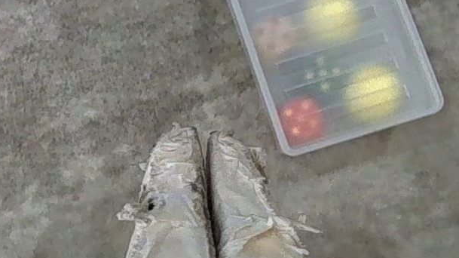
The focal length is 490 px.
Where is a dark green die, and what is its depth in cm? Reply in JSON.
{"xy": [317, 73], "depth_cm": 56.6}
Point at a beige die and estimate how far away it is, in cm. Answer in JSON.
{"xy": [276, 35], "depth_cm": 57.2}
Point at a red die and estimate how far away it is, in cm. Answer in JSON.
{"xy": [301, 120], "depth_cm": 56.1}
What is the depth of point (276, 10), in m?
0.575
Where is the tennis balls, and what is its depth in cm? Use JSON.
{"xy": [374, 93], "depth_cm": 55.7}
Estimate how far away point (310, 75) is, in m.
0.567
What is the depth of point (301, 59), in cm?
56.9
